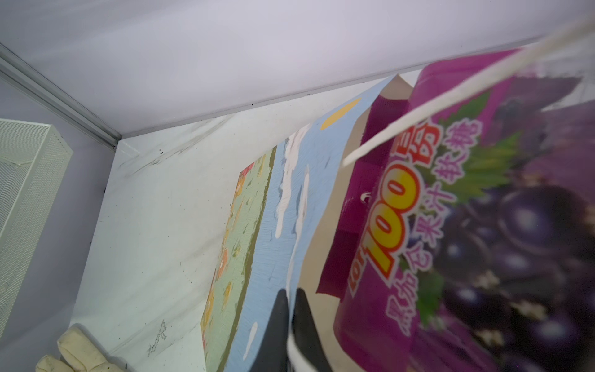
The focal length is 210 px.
Q1. distance camera point (389, 57)
A rough figure will do. Don't use digits.
A1. forty-six centimetres

Q2. Please report the distance between the lens and point (293, 359). A rough figure will do. Don't use digits.
A2. six centimetres

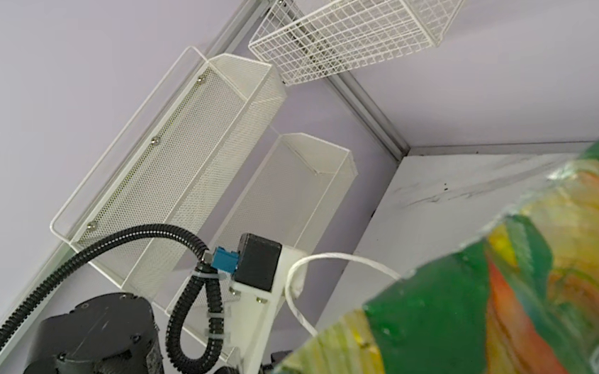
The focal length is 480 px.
Q3. distance camera point (378, 193)
A rough figure will do. Don't use digits.
A3. ninety-five centimetres

Q4. Please report the distance between the lens and point (123, 4). A rough figure will do. Don't use digits.
A4. sixty-six centimetres

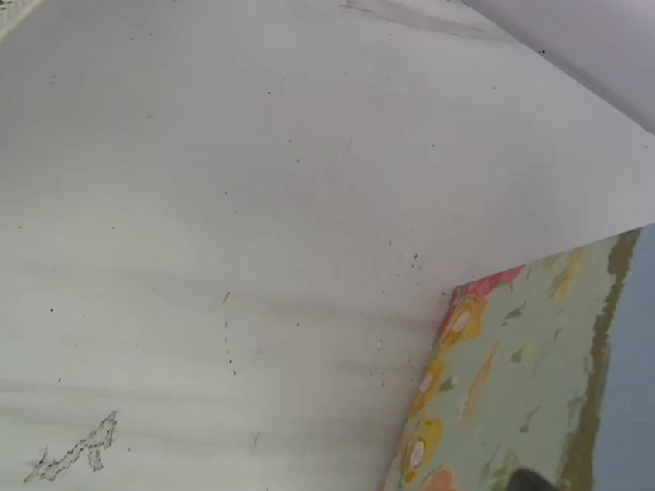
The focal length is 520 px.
Q5. distance camera point (438, 249)
A rough figure will do. Don't use digits.
A5. thirty-six centimetres

Q6. Please report the distance between the lens and point (248, 52). A rough figure will do. Don't use digits.
A6. thirty-five centimetres

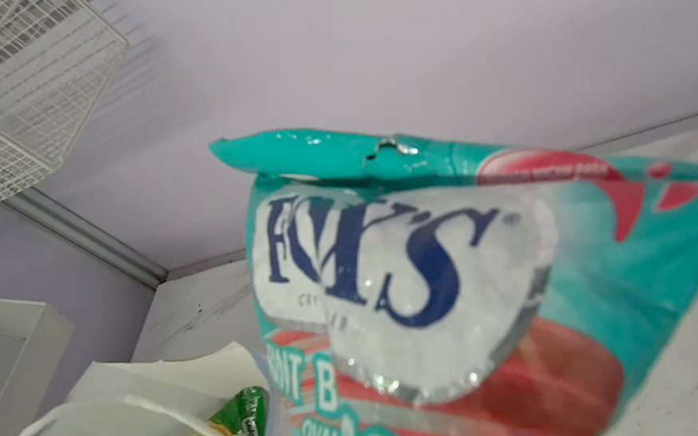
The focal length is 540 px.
Q7. distance camera point (468, 211)
A rough figure will do. Don't use digits.
A7. seven centimetres

Q8. Please report the distance between the lens and point (222, 426). A rough figure will do. Don't use digits.
A8. thirty-eight centimetres

